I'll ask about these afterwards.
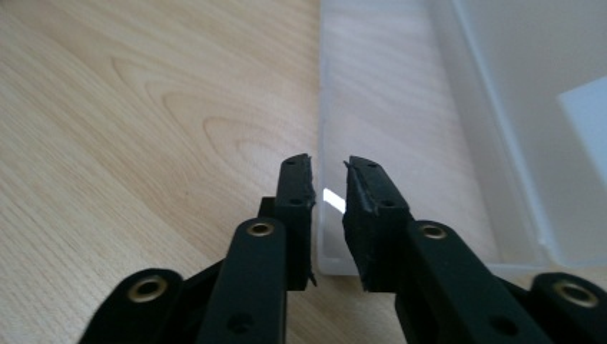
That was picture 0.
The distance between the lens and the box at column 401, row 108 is 15.4 cm.
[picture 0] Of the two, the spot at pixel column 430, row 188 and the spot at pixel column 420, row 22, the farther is the spot at pixel column 420, row 22.
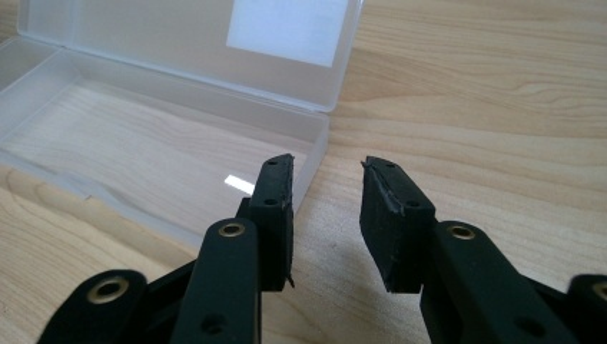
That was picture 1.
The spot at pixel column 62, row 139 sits 16.6 cm from the camera.
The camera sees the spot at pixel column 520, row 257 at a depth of 11.6 cm.
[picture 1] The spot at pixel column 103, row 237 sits 13.2 cm from the camera.
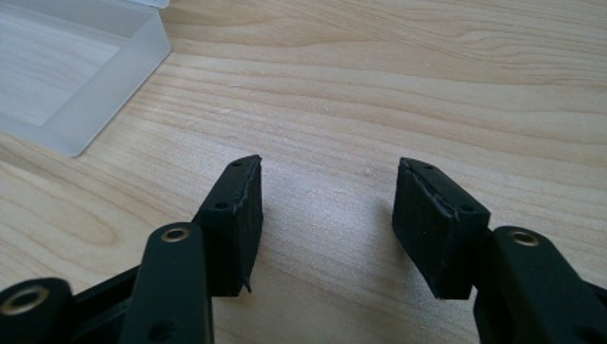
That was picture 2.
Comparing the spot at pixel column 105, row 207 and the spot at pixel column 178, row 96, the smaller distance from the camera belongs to the spot at pixel column 105, row 207.
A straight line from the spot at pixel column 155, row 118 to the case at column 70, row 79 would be 4.9 cm long.
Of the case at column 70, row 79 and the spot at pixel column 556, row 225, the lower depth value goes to the spot at pixel column 556, row 225.
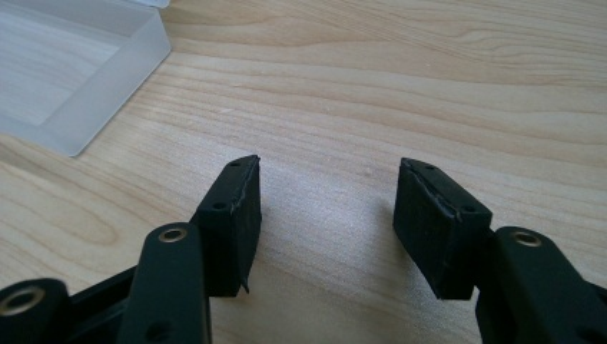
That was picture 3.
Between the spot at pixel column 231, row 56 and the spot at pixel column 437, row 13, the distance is 11.2 cm.
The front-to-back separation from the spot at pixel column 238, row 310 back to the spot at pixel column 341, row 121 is 3.6 cm.
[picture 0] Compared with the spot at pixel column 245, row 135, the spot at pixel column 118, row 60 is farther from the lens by 2.8 cm.
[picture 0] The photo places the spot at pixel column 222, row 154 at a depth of 14.0 cm.
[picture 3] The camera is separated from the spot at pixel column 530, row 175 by 11.8 cm.
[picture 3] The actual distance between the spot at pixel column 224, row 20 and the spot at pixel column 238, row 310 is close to 14.0 cm.
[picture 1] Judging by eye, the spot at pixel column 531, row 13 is 20.1 cm from the camera.
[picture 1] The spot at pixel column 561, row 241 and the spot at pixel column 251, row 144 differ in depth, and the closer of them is the spot at pixel column 561, row 241.
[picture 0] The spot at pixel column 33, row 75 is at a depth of 16.7 cm.
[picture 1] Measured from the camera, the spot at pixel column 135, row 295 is 5.5 cm away.
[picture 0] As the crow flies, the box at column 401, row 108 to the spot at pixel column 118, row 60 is 15.7 cm.
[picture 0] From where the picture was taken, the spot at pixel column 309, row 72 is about 16.6 cm away.
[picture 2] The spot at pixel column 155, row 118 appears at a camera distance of 13.0 cm.
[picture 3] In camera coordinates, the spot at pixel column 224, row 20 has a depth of 16.2 cm.
